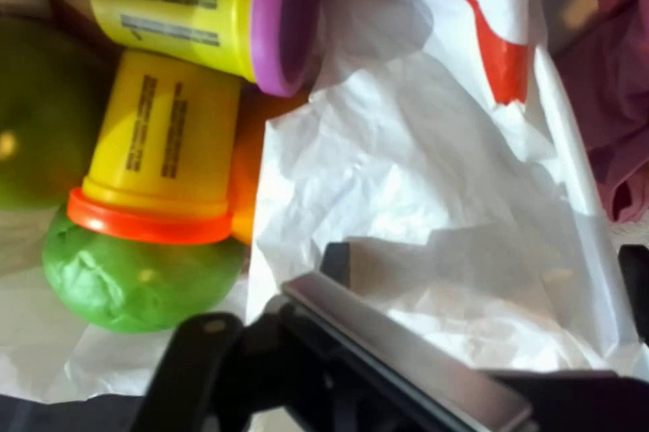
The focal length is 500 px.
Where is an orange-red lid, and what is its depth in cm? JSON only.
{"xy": [149, 228], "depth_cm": 15.3}
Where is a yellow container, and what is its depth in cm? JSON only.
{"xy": [149, 197], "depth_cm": 15.3}
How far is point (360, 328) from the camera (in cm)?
9.7
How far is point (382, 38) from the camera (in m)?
0.16
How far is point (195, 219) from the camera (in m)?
0.16
